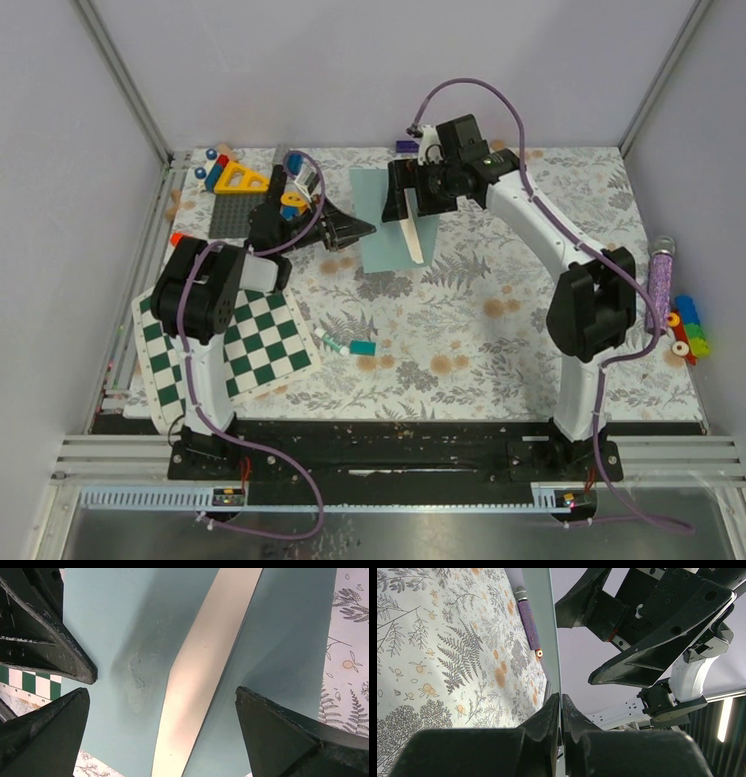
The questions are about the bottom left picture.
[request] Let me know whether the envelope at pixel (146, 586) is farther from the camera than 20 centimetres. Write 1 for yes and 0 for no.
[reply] 0
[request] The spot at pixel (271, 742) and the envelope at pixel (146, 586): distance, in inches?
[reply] Approx. 3.9 inches.
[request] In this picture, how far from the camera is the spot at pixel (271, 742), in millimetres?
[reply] Approx. 105 millimetres.
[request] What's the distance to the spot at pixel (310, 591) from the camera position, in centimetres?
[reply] Approx. 12.2 centimetres.
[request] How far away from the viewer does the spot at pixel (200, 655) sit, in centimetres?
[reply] Approx. 14.4 centimetres.
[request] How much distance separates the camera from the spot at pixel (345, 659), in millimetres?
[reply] Approx. 272 millimetres.
